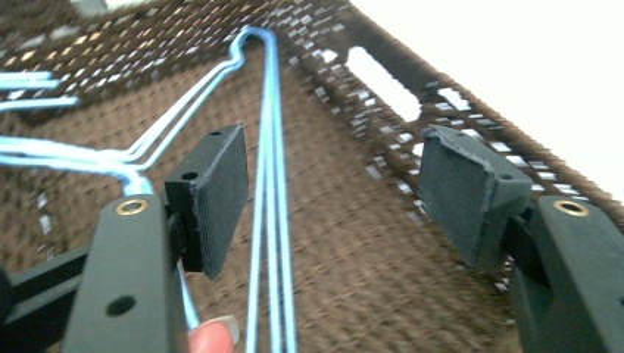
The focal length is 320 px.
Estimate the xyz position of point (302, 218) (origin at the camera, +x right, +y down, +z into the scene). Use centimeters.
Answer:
(-0.7, 3.3, 25.2)

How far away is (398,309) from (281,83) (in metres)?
0.236

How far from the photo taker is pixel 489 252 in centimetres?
8.5

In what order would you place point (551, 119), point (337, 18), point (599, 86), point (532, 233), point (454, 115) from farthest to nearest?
1. point (599, 86)
2. point (551, 119)
3. point (337, 18)
4. point (454, 115)
5. point (532, 233)

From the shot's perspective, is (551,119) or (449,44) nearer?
(551,119)

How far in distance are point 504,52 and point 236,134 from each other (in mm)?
413

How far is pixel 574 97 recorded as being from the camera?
355mm

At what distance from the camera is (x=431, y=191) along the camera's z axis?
0.107m

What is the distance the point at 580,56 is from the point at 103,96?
1.798 feet

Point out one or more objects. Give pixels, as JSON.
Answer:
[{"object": "hangers", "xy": [271, 221]}]

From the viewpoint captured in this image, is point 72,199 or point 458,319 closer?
point 458,319

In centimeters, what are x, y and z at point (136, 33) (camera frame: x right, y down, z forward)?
(-16.2, -13.2, 29.2)

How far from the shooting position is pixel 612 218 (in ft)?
0.476

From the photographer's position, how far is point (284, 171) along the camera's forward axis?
273mm

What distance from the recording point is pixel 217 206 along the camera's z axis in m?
0.087

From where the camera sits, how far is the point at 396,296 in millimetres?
225

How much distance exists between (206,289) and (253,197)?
3.01 inches

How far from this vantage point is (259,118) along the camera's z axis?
0.303m
